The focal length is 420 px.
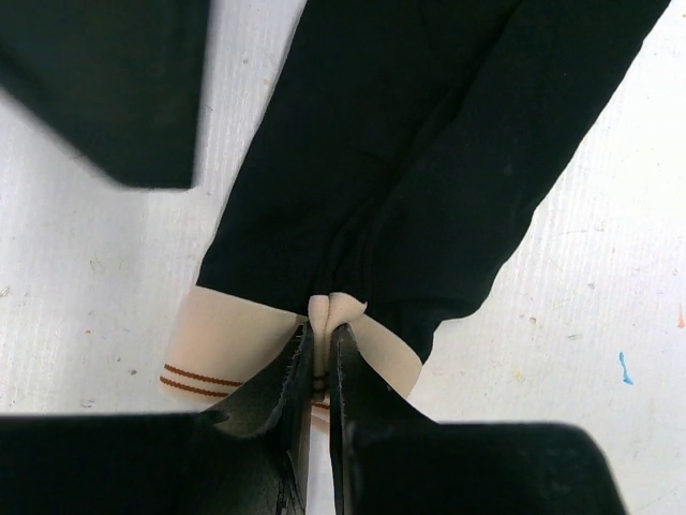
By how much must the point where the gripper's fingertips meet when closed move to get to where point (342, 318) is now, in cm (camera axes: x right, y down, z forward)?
(0.6, -0.5, -0.9)

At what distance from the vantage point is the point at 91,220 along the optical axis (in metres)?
0.14

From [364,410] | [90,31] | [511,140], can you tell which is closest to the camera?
[364,410]

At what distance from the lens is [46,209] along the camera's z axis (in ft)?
0.46

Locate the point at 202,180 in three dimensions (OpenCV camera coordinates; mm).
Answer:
(-53, -29, 150)

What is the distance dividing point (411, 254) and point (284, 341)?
55 mm

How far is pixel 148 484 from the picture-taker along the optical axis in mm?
30

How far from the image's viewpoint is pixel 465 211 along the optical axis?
16.2 cm

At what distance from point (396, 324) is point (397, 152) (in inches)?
2.55

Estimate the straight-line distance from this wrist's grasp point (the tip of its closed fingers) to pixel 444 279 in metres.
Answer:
0.05

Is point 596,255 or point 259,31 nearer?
point 259,31

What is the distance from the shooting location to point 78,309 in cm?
14.4

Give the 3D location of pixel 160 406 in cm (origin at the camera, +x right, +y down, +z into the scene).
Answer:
(-6.9, 5.3, 15.1)

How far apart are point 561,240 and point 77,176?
19.0 cm

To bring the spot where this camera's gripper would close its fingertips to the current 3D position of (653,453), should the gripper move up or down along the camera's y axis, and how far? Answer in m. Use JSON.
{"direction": "down", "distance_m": 0.066}

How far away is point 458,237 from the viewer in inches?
6.34

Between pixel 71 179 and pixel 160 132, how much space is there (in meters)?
0.03

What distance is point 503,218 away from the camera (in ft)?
0.55

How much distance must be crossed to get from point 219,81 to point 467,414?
16.3cm

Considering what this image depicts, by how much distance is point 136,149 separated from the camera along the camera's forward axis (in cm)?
14.3

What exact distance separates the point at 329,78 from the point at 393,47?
1.10 inches

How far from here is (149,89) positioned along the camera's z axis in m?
0.14

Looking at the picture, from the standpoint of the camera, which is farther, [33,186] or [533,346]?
[533,346]

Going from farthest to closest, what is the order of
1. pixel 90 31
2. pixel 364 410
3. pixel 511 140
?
pixel 511 140, pixel 90 31, pixel 364 410

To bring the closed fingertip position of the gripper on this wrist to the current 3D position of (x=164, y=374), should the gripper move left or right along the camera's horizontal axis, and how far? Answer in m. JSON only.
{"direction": "left", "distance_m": 0.055}

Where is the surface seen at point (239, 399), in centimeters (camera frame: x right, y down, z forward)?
(-2.2, 2.7, 8.3)
